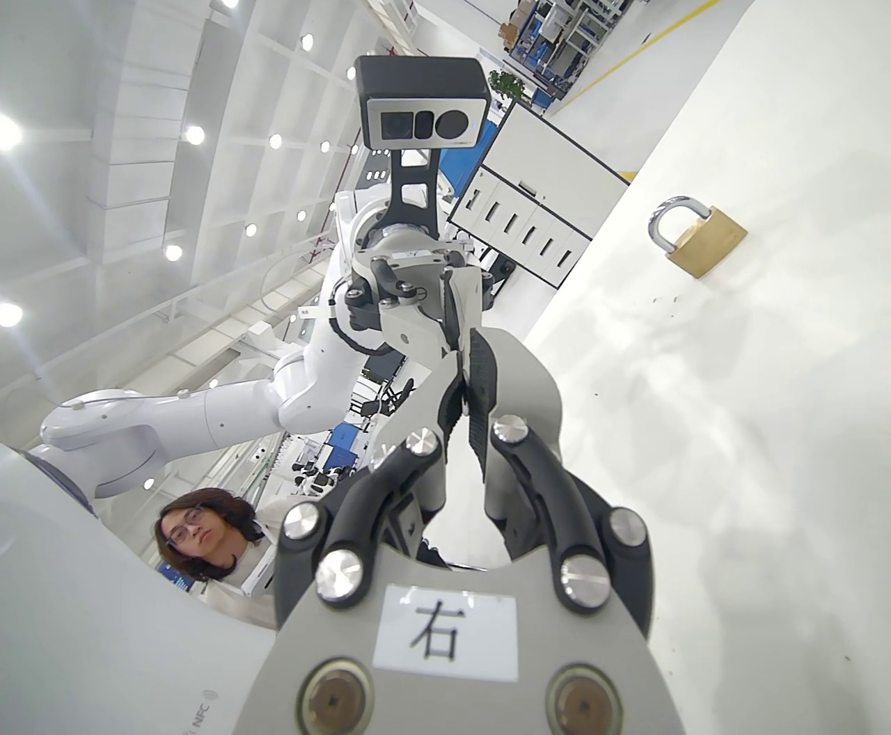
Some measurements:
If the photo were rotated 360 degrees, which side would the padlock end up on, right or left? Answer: right
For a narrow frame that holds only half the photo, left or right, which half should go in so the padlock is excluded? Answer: left
